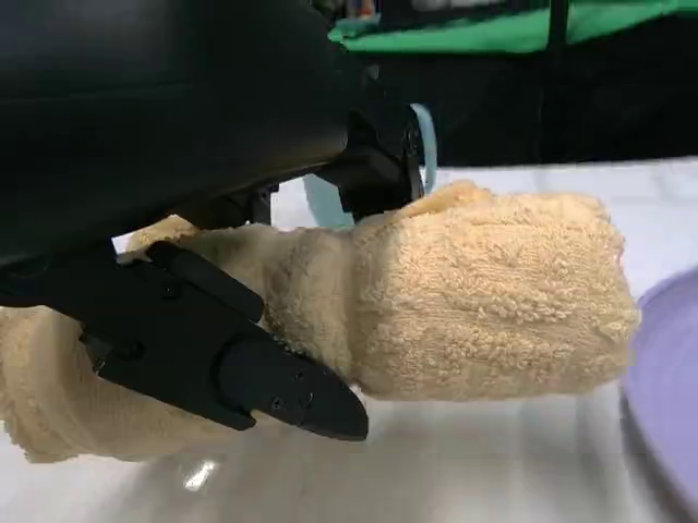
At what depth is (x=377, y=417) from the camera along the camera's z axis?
0.187 meters

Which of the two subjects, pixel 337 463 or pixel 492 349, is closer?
pixel 492 349

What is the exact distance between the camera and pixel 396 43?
690 millimetres

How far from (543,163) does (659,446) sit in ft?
1.913

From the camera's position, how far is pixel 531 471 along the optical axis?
15.4 cm

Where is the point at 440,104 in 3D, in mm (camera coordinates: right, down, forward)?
(135, -254, 680)

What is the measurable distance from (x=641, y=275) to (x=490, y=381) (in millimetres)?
201

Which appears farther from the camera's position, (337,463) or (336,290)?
(337,463)

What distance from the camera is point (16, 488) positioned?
0.603 feet

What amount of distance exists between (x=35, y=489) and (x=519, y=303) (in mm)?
213

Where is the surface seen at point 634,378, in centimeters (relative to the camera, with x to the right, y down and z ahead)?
(10.9, 4.5, 16.7)

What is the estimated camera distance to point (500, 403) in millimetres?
183

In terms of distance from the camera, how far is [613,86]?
58.6 cm

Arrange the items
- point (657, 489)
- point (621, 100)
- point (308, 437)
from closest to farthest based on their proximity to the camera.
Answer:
point (657, 489), point (308, 437), point (621, 100)

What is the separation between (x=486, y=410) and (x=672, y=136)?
0.597m

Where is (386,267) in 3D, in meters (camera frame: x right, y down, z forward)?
(0.007, 0.001, 0.098)

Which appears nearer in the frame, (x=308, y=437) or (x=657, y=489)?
(x=657, y=489)

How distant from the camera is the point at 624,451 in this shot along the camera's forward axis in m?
0.155

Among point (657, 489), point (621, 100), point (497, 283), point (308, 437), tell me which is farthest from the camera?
point (621, 100)

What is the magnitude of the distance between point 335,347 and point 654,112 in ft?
2.191

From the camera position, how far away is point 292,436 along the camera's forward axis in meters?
0.185

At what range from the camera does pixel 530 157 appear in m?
0.655

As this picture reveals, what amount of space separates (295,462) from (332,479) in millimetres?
18
